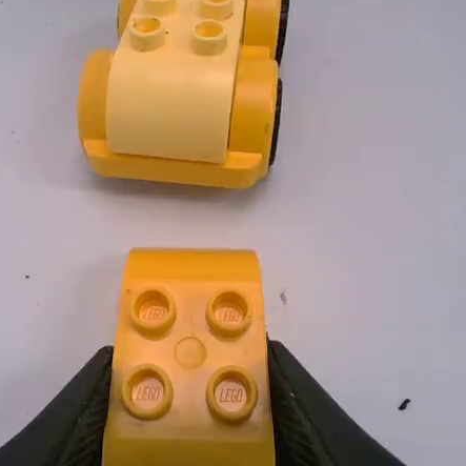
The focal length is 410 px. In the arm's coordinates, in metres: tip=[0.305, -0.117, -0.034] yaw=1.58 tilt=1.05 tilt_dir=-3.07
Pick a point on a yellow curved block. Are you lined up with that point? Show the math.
Yellow curved block: pixel (190, 403)
Where the gripper would land if it went straight down: (190, 366)
Gap right in the picture ≈ 0.001 m
Gap up in the picture ≈ -0.009 m
Picture right, in the arm's axes = (cos(yaw), sin(yaw)) = (cos(1.58), sin(1.58)) = (-0.009, 1.000)
Picture up, in the arm's axes = (-sin(yaw), cos(yaw)) = (-1.000, -0.009)
Move = gap right × picture right + gap up × picture up = 0.001 × (-0.009, 1.000) + (-0.009) × (-1.000, -0.009) = (0.009, 0.001) m
Target = tip + move = (0.305, -0.117) + (0.009, 0.001) = (0.314, -0.116) m
Distance to move = √(0.009² + 0.001²) = 0.009 m
Lined up (within 0.02 m)? 0.009 < 0.02, so yes
